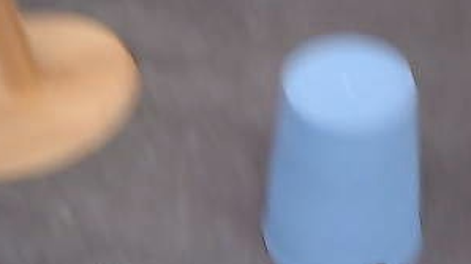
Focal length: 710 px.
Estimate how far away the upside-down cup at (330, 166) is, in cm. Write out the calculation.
Real size ≈ 6.9 cm
Endpoints: (269, 166), (419, 166)
Size in pixels = 419 - 269 = 150 px
Distance = focal length × real size / size in pixels = 710 × 6.9 / 150 = 32.7 cm
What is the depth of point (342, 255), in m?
0.338
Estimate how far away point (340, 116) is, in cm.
29.4
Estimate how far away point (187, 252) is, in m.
0.378
